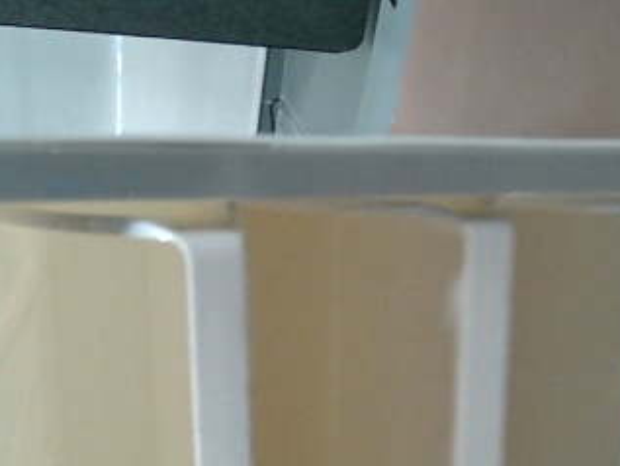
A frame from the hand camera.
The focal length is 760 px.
Prompt: Quick one: depth of the spot at pixel column 245, row 273? A rough figure will do.
Response: 16 cm

Prompt: How far is the spot at pixel column 386, row 427 from the spot at pixel column 245, row 273? A rough figure will do.
Response: 8 cm

Prompt: i need the depth for the spot at pixel column 288, row 384
A rough figure will do.
Response: 24 cm

Prompt: Need depth of the spot at pixel column 225, row 169 from the camera. A rough figure will do.
Response: 16 cm

Prompt: What is the distance between the camera and the spot at pixel column 585, row 53? A rough figure will do.
Response: 41 cm

Prompt: Would the spot at pixel column 345, row 300 be more than 60 cm from the camera in this shot?
Response: No

Prompt: depth of the spot at pixel column 386, row 427
A rough figure will do.
Response: 22 cm

Prompt: i need the depth for the spot at pixel column 401, row 416
A rough figure will do.
Response: 21 cm

